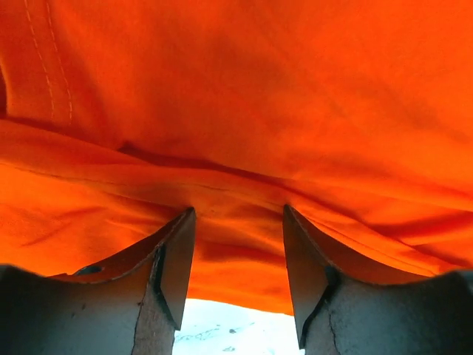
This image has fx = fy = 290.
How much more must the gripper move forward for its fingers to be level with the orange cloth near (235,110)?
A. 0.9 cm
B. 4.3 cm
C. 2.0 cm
C. 2.0 cm

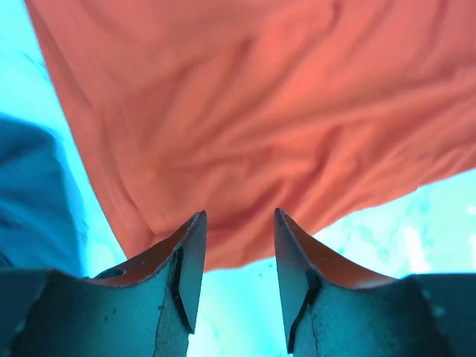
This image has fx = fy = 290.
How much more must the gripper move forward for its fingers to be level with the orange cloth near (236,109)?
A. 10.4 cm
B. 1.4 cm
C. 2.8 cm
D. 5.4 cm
A. 10.4 cm

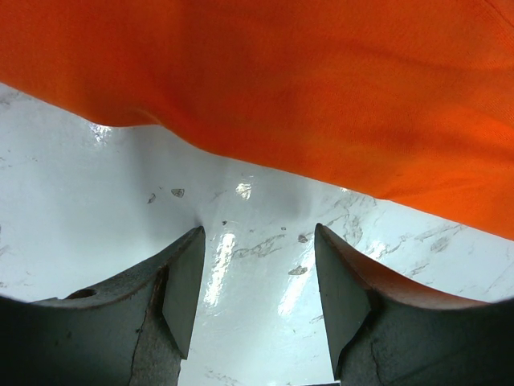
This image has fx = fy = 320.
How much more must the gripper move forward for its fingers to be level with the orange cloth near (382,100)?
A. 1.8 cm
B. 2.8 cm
B. 2.8 cm

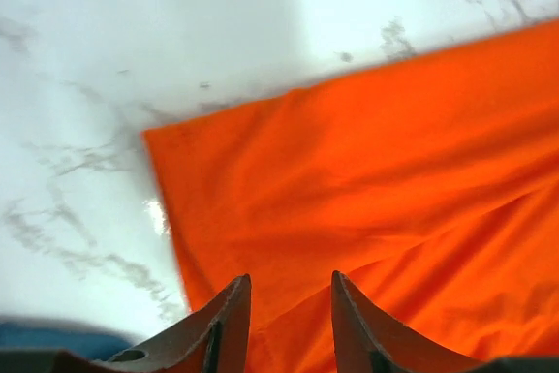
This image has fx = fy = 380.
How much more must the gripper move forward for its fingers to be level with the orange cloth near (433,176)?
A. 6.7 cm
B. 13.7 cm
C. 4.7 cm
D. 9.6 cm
D. 9.6 cm

